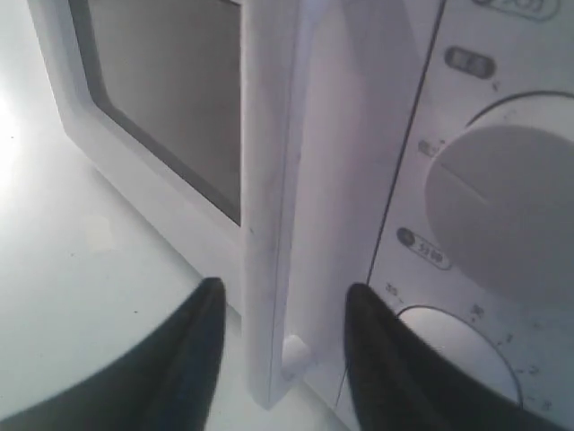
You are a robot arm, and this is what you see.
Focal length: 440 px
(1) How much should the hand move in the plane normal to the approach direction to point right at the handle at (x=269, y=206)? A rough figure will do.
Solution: Left by 0cm / up by 2cm.
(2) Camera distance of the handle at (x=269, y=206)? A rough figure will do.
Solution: 14cm.
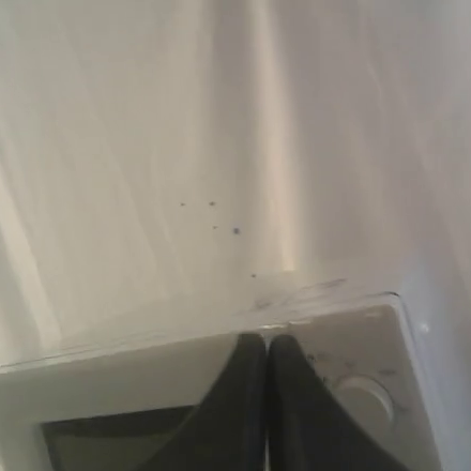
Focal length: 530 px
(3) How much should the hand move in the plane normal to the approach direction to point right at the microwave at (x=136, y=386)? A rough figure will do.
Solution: Left by 11cm / down by 21cm.
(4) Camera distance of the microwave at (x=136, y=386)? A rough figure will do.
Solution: 46cm.
